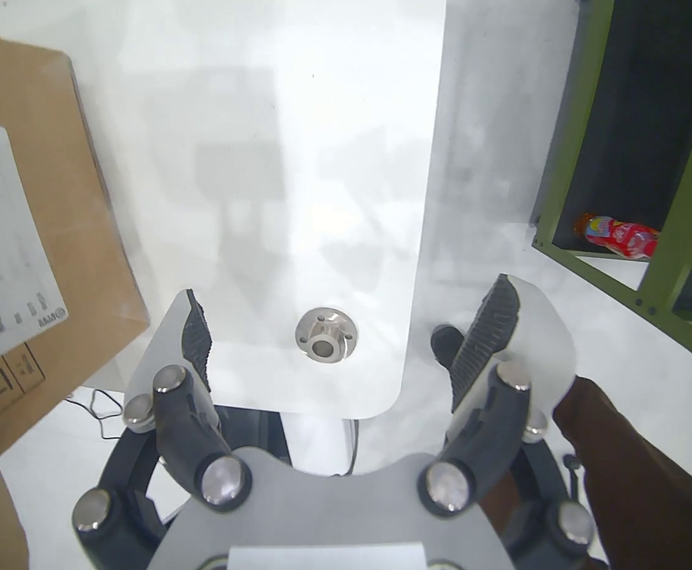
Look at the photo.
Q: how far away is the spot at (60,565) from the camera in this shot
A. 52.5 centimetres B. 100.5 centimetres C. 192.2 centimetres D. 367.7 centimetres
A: C
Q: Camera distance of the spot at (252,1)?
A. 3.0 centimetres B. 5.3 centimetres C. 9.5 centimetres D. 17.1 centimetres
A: D
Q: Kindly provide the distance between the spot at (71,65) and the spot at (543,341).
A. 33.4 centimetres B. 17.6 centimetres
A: A
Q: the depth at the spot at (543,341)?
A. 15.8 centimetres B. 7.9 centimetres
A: B
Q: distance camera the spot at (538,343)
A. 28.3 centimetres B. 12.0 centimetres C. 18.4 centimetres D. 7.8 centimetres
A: D
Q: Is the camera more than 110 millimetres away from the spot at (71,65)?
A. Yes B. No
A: A
